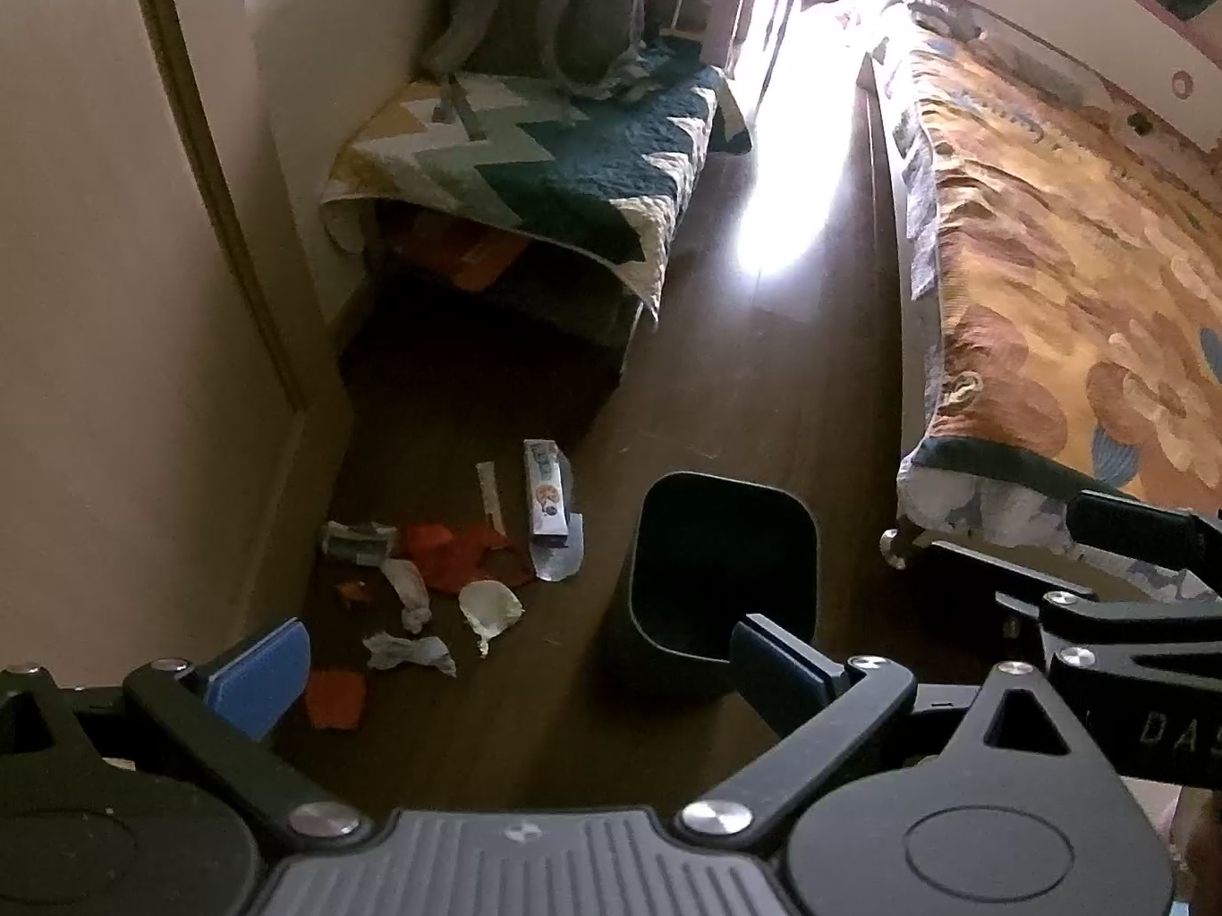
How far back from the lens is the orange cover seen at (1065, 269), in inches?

Approx. 36.3 inches

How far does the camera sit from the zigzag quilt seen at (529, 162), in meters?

Approx. 0.988 meters

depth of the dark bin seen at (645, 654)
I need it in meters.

Approx. 0.806 meters

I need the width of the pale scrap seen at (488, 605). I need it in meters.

Approx. 0.095 meters

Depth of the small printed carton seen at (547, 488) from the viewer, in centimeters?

Approx. 111.1 centimeters

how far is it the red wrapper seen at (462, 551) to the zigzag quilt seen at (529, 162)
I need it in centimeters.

Approx. 61.6 centimeters

